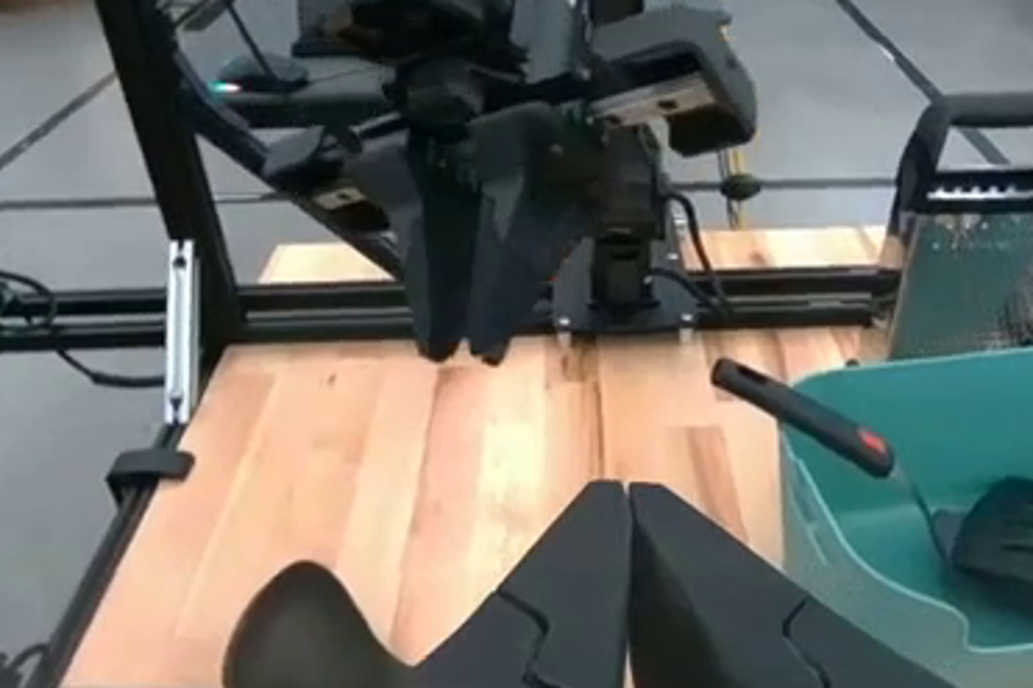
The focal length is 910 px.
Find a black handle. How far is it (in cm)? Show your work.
Pixel: (853, 441)
Edges: (715, 363), (892, 464)
Size in pixels = √((892 - 715)² + (464 - 363)²) = 204 px
True size ≈ 11.6 cm
Depth = focal length · true size / size in pixels = 910 · 11.6 / 204 = 51.7 cm
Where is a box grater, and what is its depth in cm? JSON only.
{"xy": [978, 221], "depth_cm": 61.8}
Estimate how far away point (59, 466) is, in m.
2.00
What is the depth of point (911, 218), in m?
0.62
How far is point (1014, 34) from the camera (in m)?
4.25
